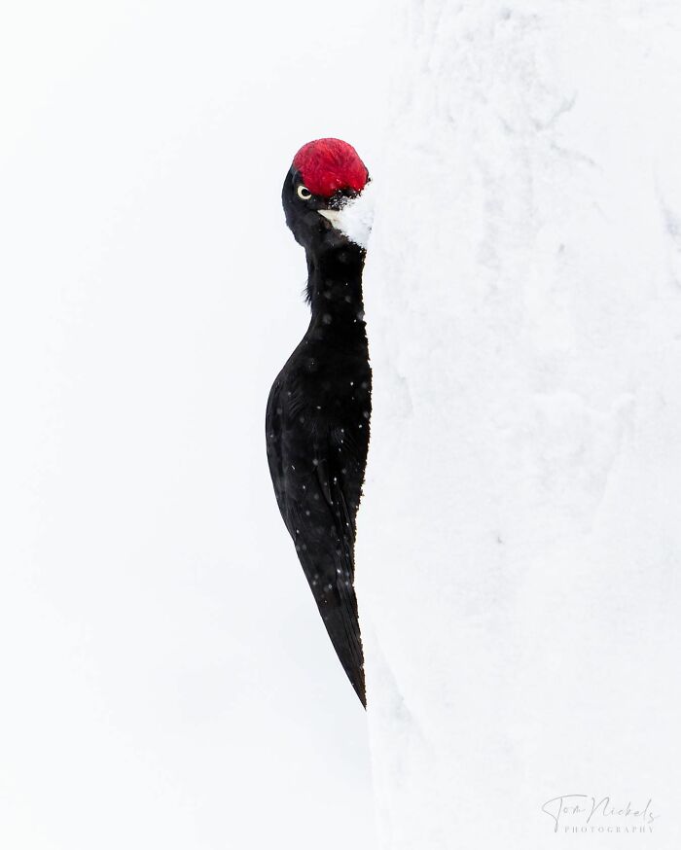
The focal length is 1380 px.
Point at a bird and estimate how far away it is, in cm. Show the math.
Position in the image: (324, 395)
Endpoints: (324, 138), (363, 702)
Span in the image = sqrt((363 - 324)^2 + (702 - 138)^2) = 565 px
Actual span ≈ 43.0 cm
Depth = focal length * actual span / span in the image = 1380 * 43.0 / 565 = 105.0 cm
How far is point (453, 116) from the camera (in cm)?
74.2
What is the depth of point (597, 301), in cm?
69.5
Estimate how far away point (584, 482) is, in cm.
70.1
